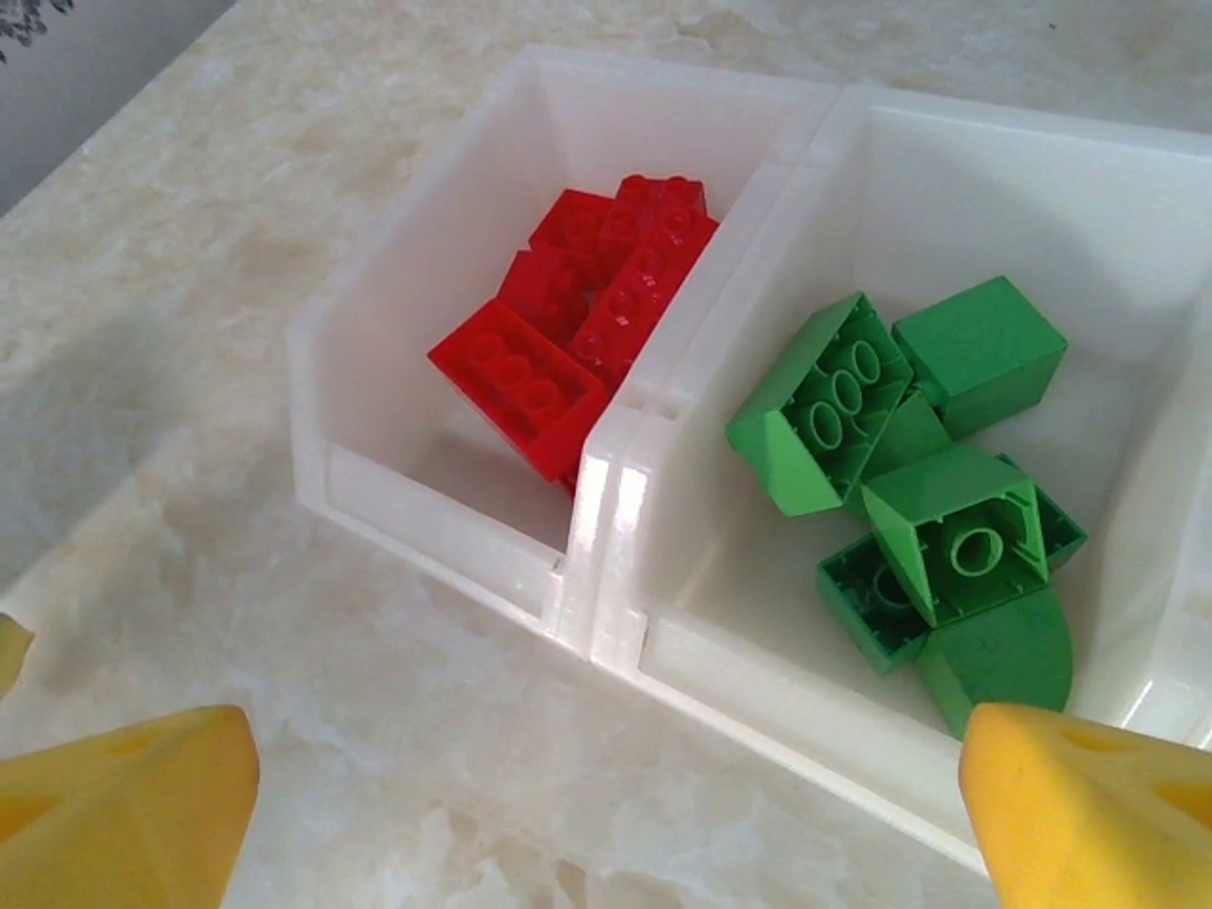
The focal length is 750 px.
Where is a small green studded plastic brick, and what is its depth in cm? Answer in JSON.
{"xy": [981, 351], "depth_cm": 21.8}
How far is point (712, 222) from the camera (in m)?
0.256
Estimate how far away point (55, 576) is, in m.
0.303
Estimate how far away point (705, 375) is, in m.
0.183
